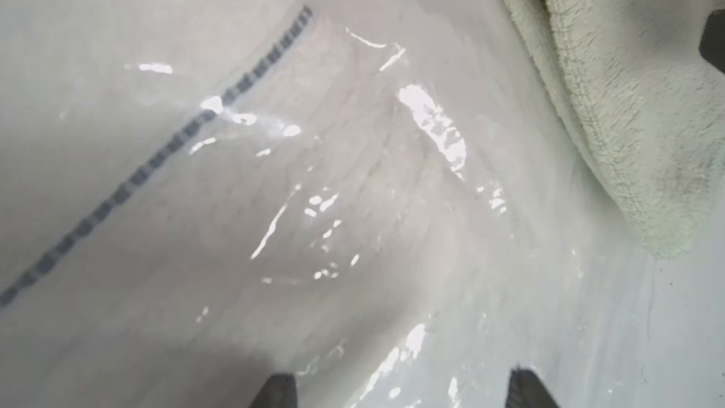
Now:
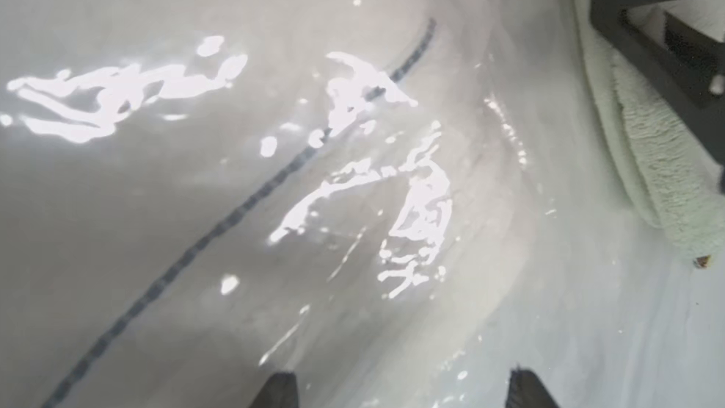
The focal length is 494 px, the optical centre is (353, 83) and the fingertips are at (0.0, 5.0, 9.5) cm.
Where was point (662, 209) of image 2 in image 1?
[620, 199]
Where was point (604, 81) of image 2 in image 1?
[553, 71]
